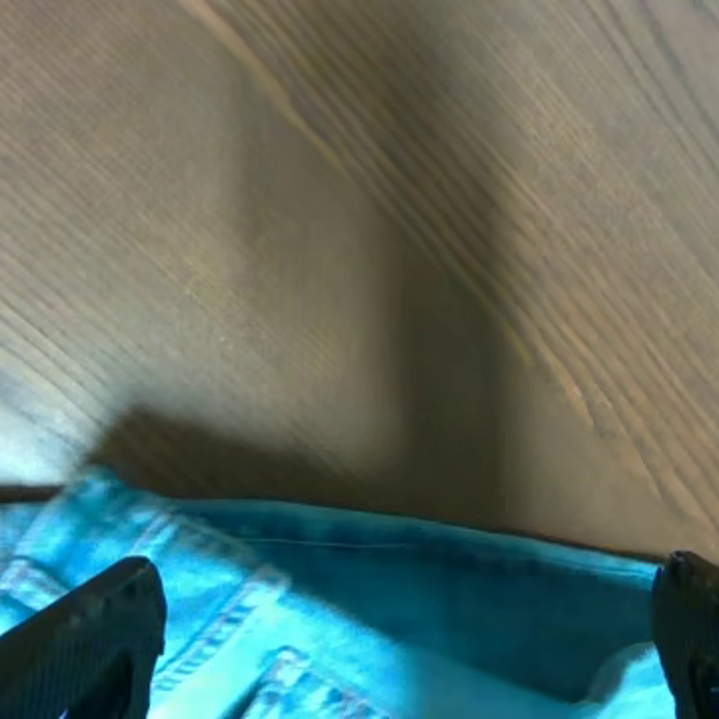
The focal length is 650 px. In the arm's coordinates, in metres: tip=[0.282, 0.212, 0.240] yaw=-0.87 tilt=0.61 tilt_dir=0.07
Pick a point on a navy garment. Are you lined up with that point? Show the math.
Navy garment: pixel (354, 616)
Going straight down, the gripper lands at: (216, 435)
Gap right in the picture: about 0.071 m
Gap up in the picture: about -0.098 m
Picture right, in the arm's axes = (cos(yaw), sin(yaw)) = (cos(-0.87), sin(-0.87)) = (0.645, -0.764)
Picture up, in the arm's axes = (-sin(yaw), cos(yaw)) = (0.764, 0.645)
Move = gap right * picture right + gap up * picture up = 0.071 * (0.645, -0.764) + (-0.098) * (0.764, 0.645) = (-0.029, -0.117) m
Goal = tip + move = (0.282, 0.212) + (-0.029, -0.117) = (0.253, 0.095) m
Distance to move = sqrt((-0.029)^2 + (-0.117)^2) = 0.121 m
Lined up (within 0.02 m)? 0.121 >= 0.02, so no
